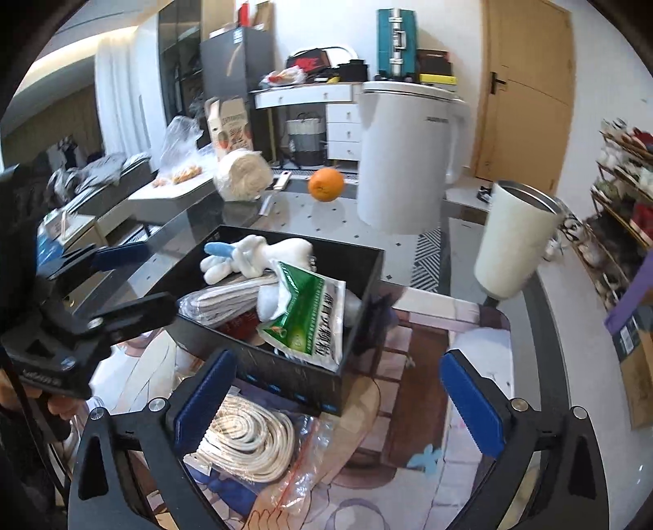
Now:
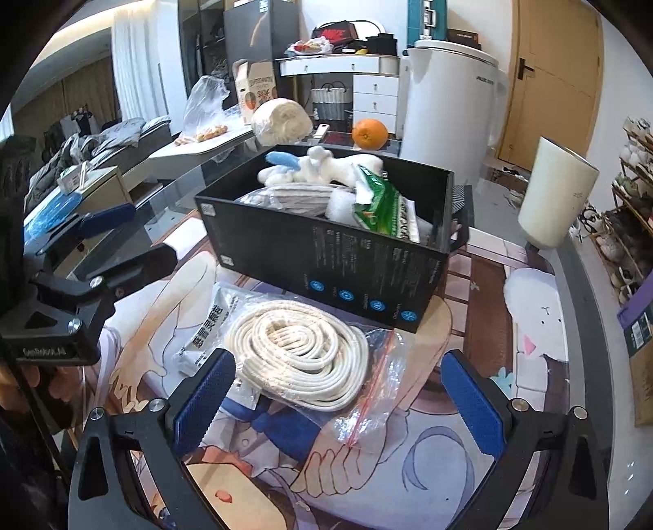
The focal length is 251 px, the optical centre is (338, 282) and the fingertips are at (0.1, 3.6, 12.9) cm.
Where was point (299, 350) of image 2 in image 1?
[236, 435]
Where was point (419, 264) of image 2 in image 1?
[317, 379]
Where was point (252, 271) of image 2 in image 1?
[203, 356]
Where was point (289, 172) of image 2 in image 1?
[226, 261]
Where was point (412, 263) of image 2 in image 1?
[312, 378]
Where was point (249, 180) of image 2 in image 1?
[193, 269]
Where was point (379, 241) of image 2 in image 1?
[281, 361]
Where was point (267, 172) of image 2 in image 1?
[208, 261]
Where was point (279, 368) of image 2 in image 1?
[221, 449]
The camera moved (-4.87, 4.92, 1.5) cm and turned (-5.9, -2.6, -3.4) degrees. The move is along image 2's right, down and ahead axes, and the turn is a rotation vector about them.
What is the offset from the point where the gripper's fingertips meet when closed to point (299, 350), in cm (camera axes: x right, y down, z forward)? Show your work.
Same point in image 1: (236, 435)
Lens distortion: too large to triangulate
Estimated depth: about 14.1 cm
Right of the camera: about -2.3 cm
Down from the camera: about 4.0 cm
Offset = (right, down, depth) - fingertips = (-2.3, 4.0, 14.1) - (0.1, 3.6, 12.9) = (-2.4, 0.4, 1.2) cm
Between the fingers? maybe
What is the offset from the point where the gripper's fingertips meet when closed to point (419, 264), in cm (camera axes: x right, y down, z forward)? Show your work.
Same point in image 1: (317, 379)
Lens distortion: small
With the camera's turn undone = (317, 379) rotated by (5.9, 2.6, 3.4) degrees = (324, 349)
Disparity in x = 324 - 419 = -95 px
Pixels from centre = 324 - 338 = -14 px
Depth = (focal length * move right - pixels from centre * move ahead) / disparity = (251 * (-4.87) - (-14) * 1.5) / (-95) = (-1222.37 - (-21)) / (-95) = -1201.37 / (-95) = 12.6 cm
Right of the camera: about 4.2 cm
Down from the camera: about -1.0 cm
Offset = (right, down, depth) - fingertips = (4.2, -1.0, 12.6) - (0.1, 3.6, 12.9) = (4.1, -4.6, -0.3) cm
Between the fingers? no
